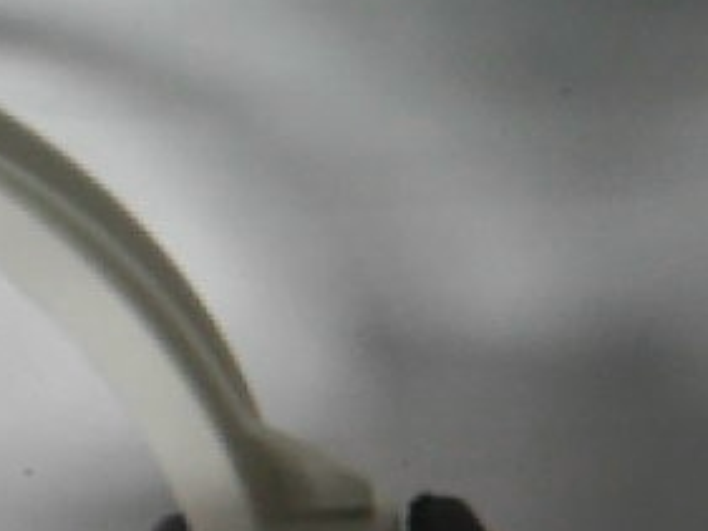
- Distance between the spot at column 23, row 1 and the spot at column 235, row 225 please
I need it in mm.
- 38 millimeters
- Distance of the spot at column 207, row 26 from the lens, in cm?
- 15 centimeters
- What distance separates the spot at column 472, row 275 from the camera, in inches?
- 6 inches
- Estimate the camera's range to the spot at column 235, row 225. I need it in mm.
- 156 millimeters
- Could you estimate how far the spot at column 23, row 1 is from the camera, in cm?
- 15 centimeters
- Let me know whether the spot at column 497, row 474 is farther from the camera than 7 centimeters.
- yes
